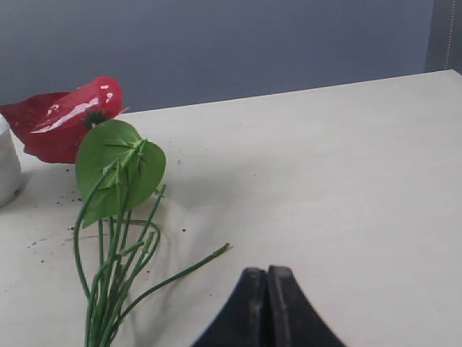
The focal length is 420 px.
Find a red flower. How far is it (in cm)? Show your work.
Pixel: (49, 122)
Edge pixels: (20, 139), (120, 110)
Span in the image = √((120 − 20)² + (139 − 110)²) = 104 px
True span ≈ 11.0 cm
Distance from the camera = focal length × true span ÷ span in the image = 420 × 11.0 ÷ 104 = 44.4 cm
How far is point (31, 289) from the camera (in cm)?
36.7
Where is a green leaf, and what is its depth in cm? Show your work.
Pixel: (113, 143)
Edge pixels: (98, 125), (130, 208)
Span in the image = √((130 − 98)² + (208 − 125)²) = 89 px
True span ≈ 8.1 cm
Distance from the camera = focal length × true span ÷ span in the image = 420 × 8.1 ÷ 89 = 38.2 cm
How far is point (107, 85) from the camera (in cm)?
44.0
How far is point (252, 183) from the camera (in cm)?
46.3
